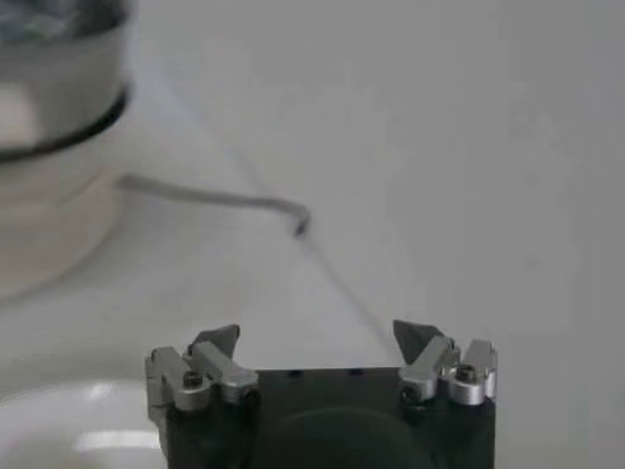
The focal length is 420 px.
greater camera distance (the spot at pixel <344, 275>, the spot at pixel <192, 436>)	The spot at pixel <344, 275>.
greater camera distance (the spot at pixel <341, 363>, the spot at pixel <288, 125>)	The spot at pixel <288, 125>.
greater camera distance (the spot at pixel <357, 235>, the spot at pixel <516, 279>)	The spot at pixel <357, 235>.
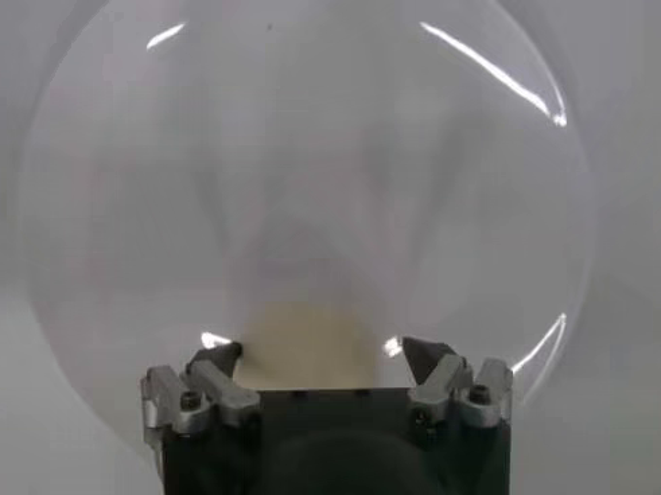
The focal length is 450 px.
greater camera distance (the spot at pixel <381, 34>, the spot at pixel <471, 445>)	The spot at pixel <381, 34>.
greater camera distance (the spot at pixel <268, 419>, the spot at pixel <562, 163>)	The spot at pixel <562, 163>.
